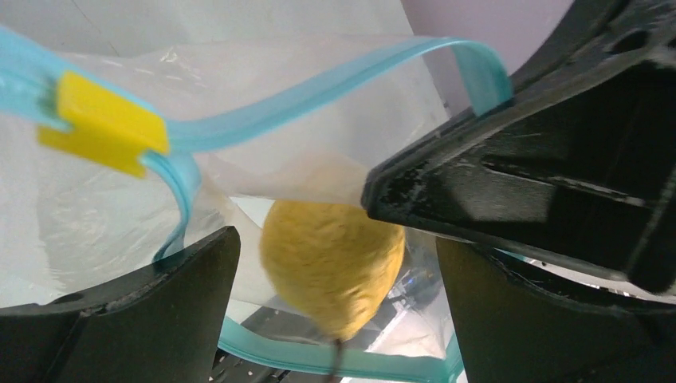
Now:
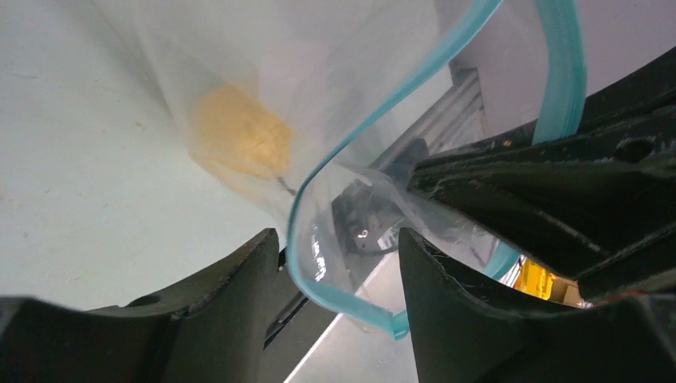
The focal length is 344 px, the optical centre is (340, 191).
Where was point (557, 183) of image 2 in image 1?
moved
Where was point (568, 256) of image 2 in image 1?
moved
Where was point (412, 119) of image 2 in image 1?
hidden
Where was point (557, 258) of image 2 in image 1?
moved
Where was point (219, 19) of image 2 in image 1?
[222, 72]
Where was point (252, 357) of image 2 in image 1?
on the gripper
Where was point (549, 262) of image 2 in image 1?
moved
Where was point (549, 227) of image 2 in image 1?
moved
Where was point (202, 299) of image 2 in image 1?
on the gripper
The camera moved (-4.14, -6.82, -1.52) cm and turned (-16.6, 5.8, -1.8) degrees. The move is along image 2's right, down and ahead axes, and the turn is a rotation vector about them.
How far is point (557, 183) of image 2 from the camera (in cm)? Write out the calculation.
Same point in image 1: it moved, so can't triangulate
Depth: about 12.5 cm
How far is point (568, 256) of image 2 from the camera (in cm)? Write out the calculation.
Same point in image 1: it moved, so can't triangulate
Depth: about 14.4 cm
